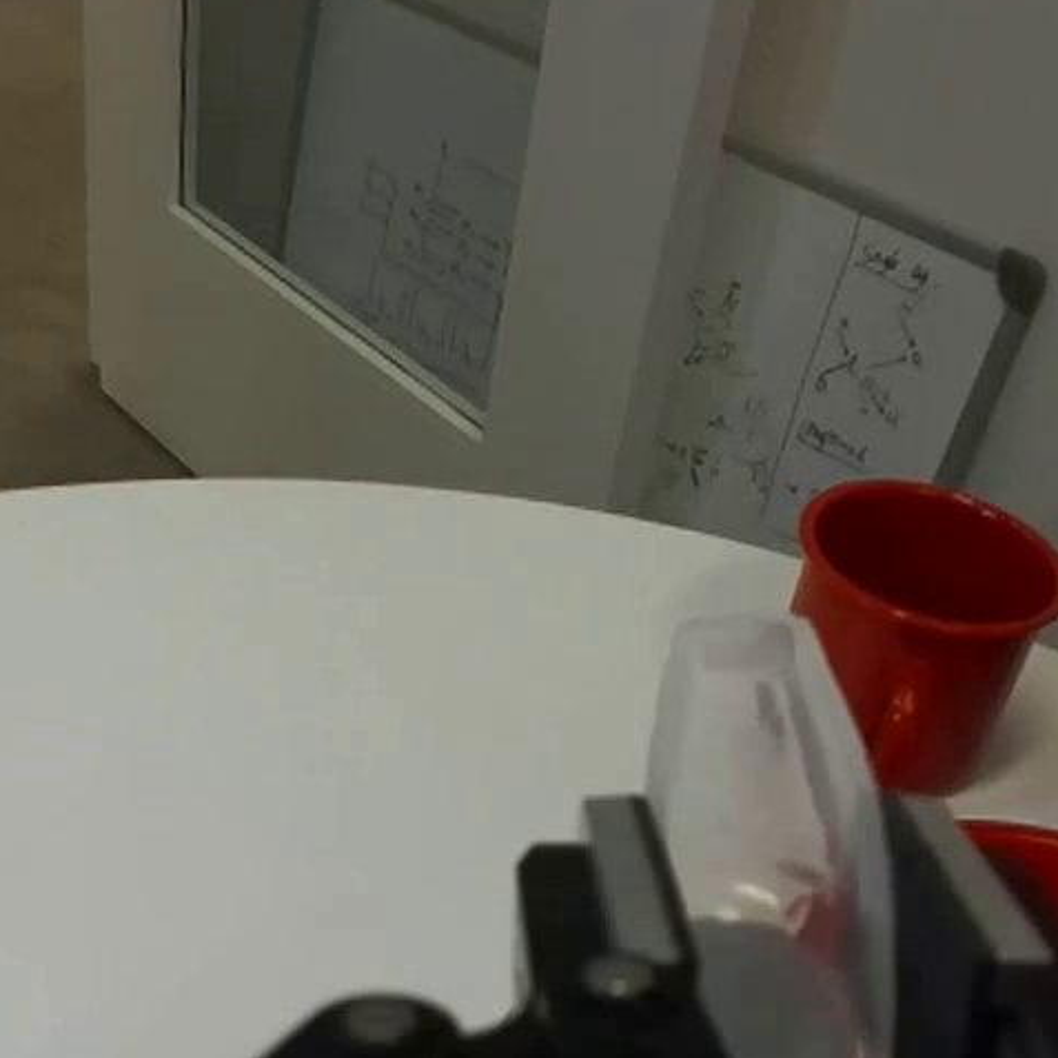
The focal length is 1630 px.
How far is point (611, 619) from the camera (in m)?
0.641
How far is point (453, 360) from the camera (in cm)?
158.0
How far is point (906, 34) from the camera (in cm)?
101.0
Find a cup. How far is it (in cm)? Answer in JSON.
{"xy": [934, 659], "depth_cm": 50.7}
